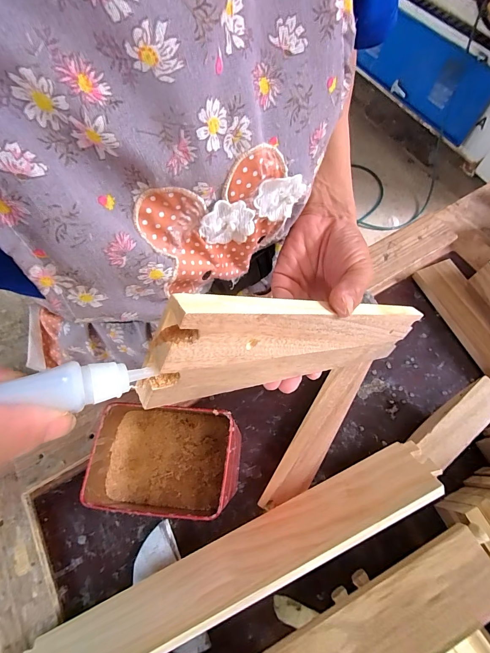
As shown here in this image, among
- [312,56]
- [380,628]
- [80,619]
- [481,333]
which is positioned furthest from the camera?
[481,333]

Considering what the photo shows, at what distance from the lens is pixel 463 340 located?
42.6cm

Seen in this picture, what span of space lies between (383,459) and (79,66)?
0.39 m

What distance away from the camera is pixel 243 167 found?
169 millimetres

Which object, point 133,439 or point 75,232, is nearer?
point 75,232

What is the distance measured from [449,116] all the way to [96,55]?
5.972 feet

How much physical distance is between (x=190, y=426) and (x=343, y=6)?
298mm

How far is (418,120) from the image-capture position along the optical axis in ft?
5.13

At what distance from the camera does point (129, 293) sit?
19.5cm

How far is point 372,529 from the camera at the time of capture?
0.964 feet

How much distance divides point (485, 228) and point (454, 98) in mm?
1300

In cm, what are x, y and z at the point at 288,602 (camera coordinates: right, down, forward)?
(4.6, 28.7, 32.7)

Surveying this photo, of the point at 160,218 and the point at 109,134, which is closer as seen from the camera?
the point at 109,134

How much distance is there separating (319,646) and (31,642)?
287mm

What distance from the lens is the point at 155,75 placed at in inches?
4.90

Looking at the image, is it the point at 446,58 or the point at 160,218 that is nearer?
the point at 160,218

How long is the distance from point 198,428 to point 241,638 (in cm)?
22.8

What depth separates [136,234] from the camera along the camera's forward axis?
0.560 feet

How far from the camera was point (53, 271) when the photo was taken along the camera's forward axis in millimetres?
158

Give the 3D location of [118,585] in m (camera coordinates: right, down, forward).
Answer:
(-0.136, 0.279, 0.338)

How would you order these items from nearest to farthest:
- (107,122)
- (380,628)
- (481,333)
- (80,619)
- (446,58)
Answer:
(107,122), (380,628), (80,619), (481,333), (446,58)

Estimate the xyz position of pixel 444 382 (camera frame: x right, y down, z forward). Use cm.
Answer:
(26.1, 7.3, 41.1)

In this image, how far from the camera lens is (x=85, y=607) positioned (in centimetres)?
33.2
